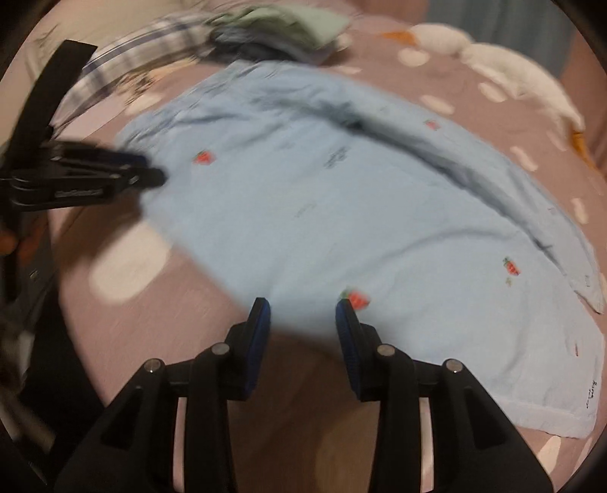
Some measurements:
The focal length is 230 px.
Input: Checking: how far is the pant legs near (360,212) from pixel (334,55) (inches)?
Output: 17.9 in.
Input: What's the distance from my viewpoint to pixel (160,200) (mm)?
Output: 172 mm.
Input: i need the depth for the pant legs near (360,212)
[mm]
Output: 172 mm.
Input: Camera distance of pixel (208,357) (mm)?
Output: 71 mm.
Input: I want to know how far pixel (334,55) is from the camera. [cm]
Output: 38.7 cm.
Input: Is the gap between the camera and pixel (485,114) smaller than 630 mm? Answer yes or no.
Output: Yes.
